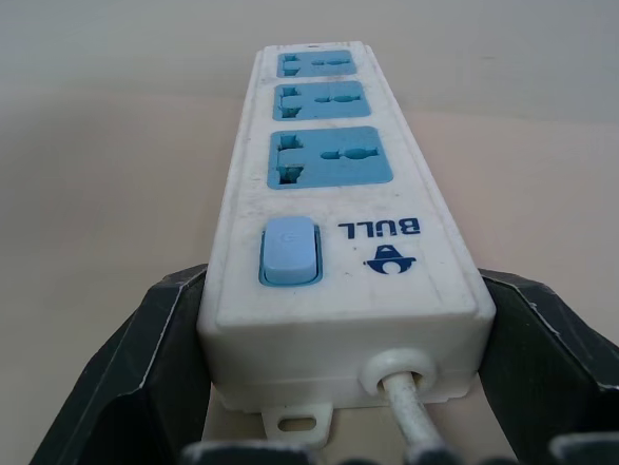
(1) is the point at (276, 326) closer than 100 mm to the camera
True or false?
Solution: true
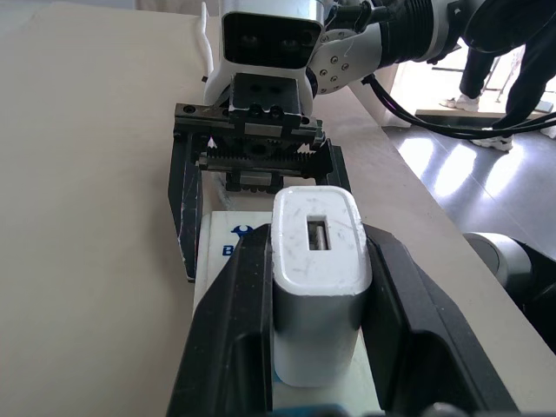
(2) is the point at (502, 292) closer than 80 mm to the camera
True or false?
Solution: false
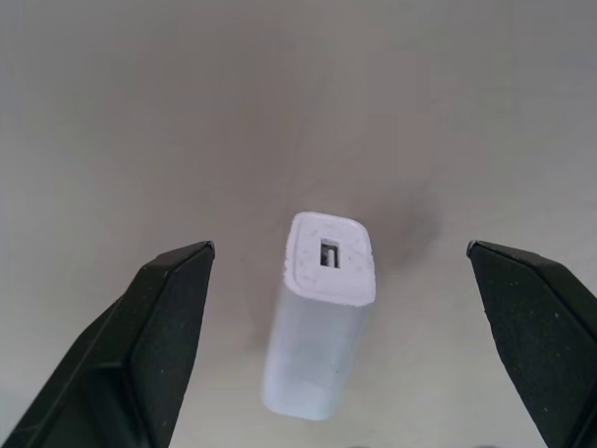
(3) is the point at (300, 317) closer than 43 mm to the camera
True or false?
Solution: false
